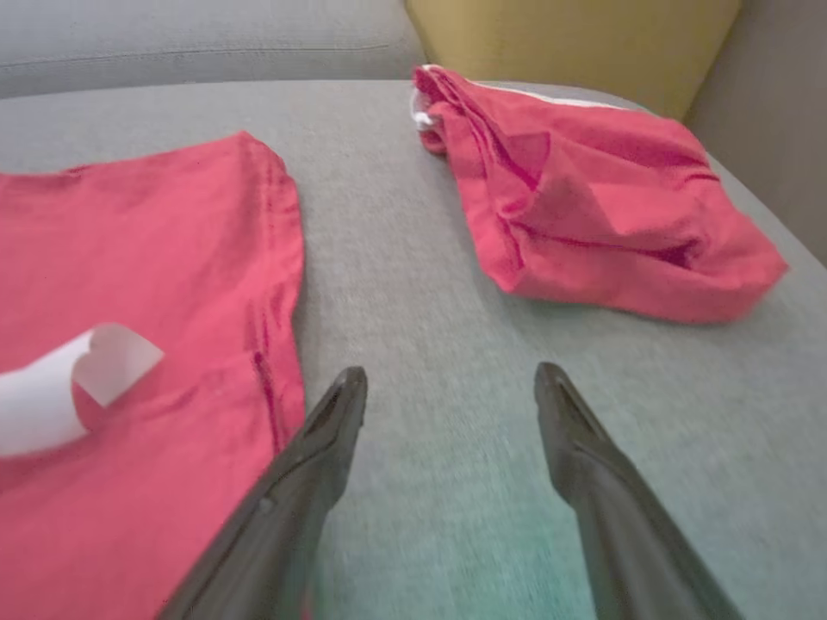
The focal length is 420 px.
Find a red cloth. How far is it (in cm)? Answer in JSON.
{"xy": [606, 222], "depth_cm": 15.6}
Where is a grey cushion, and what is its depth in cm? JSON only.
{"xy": [824, 480], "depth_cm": 15.8}
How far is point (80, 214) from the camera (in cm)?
17.9
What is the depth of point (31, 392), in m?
0.112
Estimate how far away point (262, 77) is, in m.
0.442
